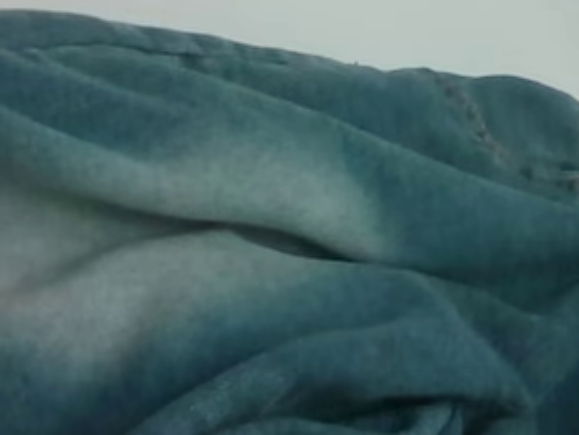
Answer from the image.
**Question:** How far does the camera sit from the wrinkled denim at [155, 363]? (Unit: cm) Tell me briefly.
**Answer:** Its depth is about 32.0 centimetres.

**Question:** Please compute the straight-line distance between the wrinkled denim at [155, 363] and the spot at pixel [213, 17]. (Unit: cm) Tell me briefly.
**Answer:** Estimated: 19.2 centimetres.

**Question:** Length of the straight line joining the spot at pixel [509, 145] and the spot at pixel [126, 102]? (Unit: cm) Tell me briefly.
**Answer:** 19.7 centimetres or so.

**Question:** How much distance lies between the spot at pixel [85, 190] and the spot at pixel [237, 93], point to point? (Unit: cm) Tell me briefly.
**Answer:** Approximately 7.6 centimetres.

